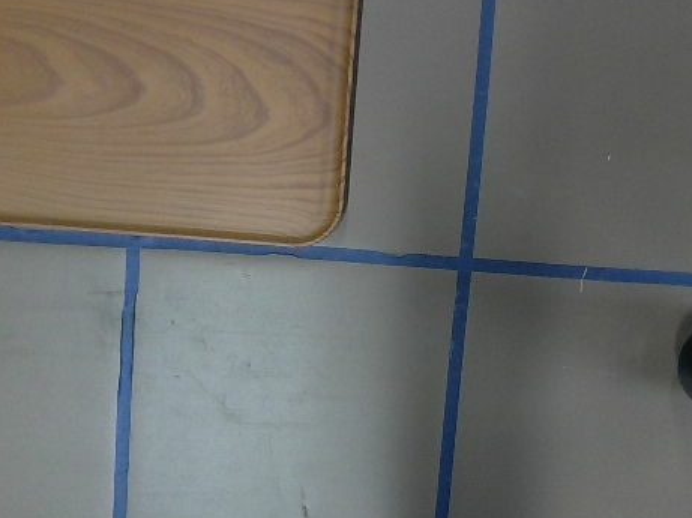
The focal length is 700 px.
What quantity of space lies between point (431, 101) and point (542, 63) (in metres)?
0.083

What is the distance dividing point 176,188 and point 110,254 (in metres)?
0.068

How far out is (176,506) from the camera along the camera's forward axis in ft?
1.678

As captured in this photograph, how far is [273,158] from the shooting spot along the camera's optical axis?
1.643 ft

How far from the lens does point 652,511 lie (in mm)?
519

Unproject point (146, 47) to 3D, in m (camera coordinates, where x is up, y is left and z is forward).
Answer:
(0.148, 0.140, 0.495)

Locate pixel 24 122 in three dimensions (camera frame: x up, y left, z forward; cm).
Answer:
(9.7, 22.7, 49.6)

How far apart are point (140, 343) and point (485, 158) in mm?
284

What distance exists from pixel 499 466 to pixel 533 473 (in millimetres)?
27

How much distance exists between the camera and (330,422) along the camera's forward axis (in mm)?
511

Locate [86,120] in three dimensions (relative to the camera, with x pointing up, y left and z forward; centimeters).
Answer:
(9.8, 18.4, 49.7)

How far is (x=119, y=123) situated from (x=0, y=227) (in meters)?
0.114

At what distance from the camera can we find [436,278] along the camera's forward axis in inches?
19.99

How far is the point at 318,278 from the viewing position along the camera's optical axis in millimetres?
506

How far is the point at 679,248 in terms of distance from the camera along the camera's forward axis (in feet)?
1.674

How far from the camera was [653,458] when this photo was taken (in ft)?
1.696

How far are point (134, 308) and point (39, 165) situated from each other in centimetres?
12.1

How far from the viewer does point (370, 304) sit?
0.508 m
